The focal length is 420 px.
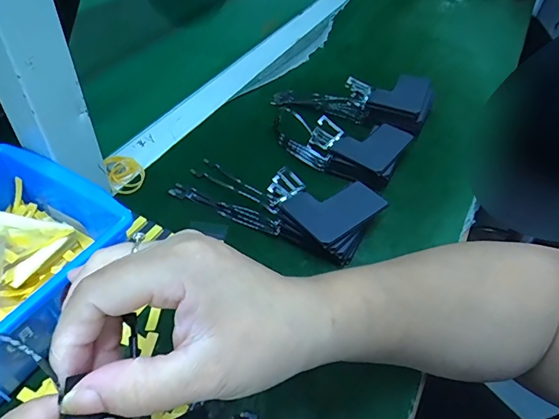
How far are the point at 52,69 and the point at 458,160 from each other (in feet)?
1.352

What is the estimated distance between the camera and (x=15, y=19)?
0.242 m

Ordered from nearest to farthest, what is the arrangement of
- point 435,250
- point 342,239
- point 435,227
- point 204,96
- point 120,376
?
point 120,376 → point 435,250 → point 342,239 → point 435,227 → point 204,96

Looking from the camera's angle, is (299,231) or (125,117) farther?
(125,117)

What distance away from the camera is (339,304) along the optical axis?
199 millimetres

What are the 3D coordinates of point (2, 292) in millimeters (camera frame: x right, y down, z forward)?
(-187, 56, 280)

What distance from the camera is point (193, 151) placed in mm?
434

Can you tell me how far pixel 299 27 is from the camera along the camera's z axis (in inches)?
25.34

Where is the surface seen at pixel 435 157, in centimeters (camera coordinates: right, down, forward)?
(17.2, -5.7, 45.8)

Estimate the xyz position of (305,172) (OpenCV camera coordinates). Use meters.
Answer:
(0.026, -0.038, 0.428)

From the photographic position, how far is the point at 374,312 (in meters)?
0.206

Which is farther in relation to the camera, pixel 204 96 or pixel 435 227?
pixel 204 96

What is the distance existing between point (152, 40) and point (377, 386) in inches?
75.44

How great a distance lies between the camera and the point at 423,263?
25.1 centimetres

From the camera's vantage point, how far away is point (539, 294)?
26.1cm

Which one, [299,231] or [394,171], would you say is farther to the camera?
[394,171]

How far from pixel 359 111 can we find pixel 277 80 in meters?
0.126

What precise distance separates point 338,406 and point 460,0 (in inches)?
31.01

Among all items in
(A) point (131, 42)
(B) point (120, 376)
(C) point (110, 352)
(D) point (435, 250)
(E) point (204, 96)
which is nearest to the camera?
(B) point (120, 376)

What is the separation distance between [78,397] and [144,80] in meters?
2.079

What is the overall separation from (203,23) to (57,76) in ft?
5.399

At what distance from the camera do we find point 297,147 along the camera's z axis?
0.421 m

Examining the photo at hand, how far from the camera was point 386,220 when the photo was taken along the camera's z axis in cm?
38.6
